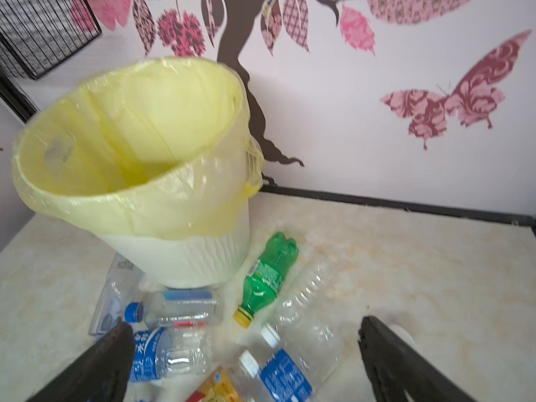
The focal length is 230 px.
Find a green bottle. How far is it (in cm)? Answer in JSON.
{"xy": [264, 281], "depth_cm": 38.3}
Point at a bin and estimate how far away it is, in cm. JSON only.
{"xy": [139, 158], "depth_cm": 44.1}
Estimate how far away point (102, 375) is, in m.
0.076
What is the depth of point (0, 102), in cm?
57.1
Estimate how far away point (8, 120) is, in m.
0.589
